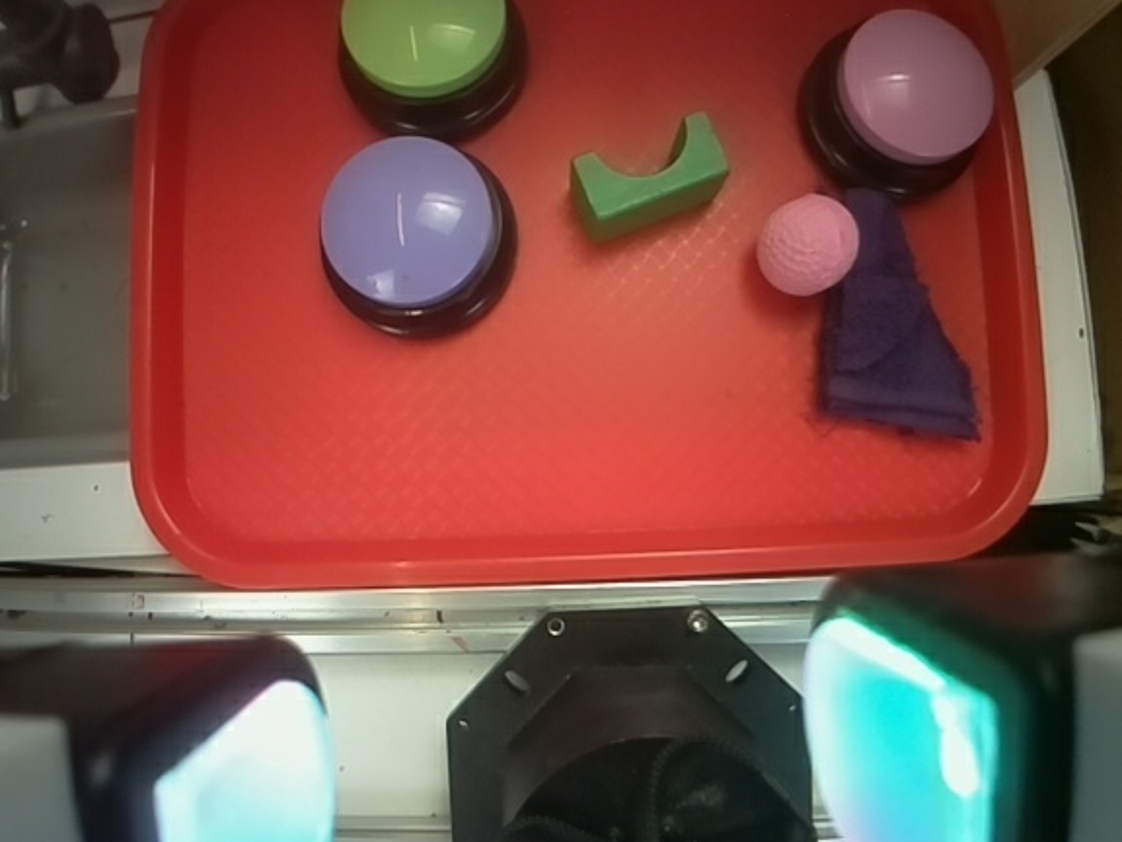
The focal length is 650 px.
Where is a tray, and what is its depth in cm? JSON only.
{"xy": [567, 535], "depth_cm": 29.4}
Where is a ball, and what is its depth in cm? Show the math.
Location: (807, 244)
Opposite edges: (769, 283), (844, 208)
Size in pixels = √((844 - 769)² + (283 - 208)²) = 106 px
Real size ≈ 4.2 cm
Distance = focal length × real size / size in pixels = 650 × 4.2 / 106 = 25.8 cm
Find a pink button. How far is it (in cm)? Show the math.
Location: (910, 86)
Opposite edges: (856, 29), (972, 145)
Size in pixels = √((972 - 856)² + (145 - 29)²) = 164 px
Real size ≈ 7.0 cm
Distance = focal length × real size / size in pixels = 650 × 7.0 / 164 = 27.7 cm
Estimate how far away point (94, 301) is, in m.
0.297
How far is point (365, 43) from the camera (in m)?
0.263
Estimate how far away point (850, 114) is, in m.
0.267
